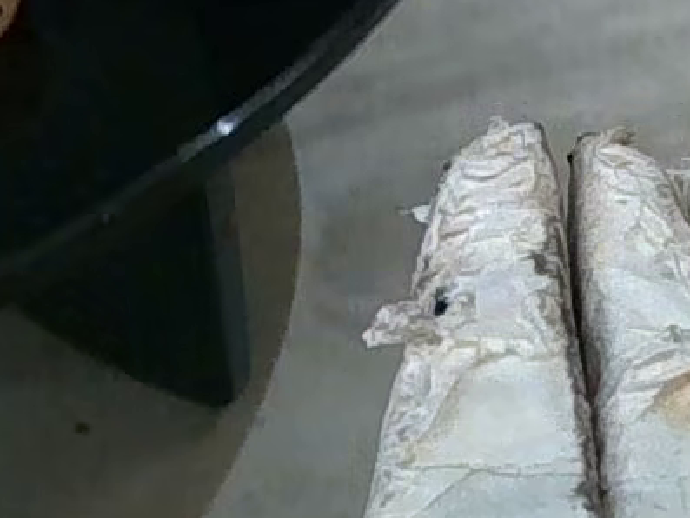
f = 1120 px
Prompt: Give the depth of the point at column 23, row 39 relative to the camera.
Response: 48.5cm

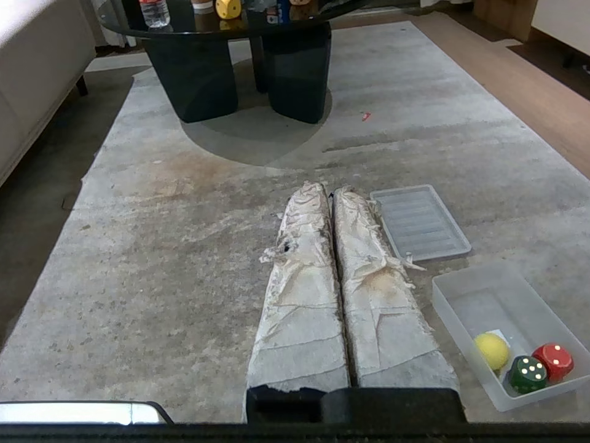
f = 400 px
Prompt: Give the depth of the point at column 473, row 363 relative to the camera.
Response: 73.8cm

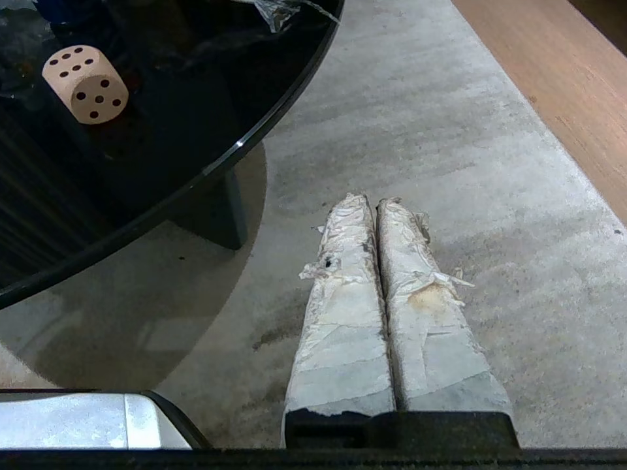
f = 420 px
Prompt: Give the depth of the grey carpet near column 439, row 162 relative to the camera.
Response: 88.2cm

